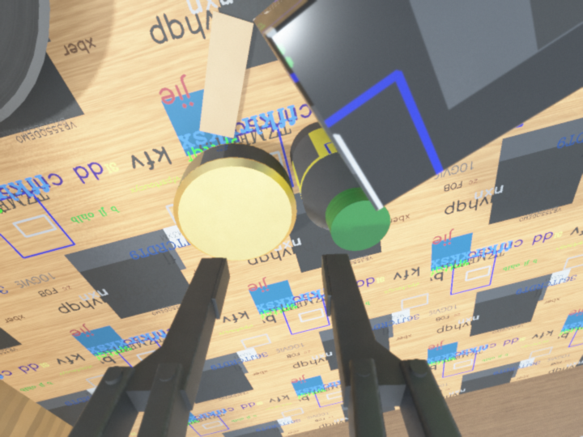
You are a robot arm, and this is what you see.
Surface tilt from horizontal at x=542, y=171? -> 0°
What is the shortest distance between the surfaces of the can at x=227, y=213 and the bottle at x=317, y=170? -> 0.005 m
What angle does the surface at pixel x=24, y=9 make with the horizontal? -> 32°
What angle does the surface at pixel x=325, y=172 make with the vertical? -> 29°
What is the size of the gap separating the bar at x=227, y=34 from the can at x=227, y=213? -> 0.003 m
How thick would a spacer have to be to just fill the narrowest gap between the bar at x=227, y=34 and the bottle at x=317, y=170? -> 0.041 m
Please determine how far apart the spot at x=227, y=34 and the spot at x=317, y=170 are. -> 0.097 m
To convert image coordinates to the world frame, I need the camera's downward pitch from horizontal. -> 56°
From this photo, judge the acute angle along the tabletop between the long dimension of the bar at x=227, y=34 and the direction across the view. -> 75°
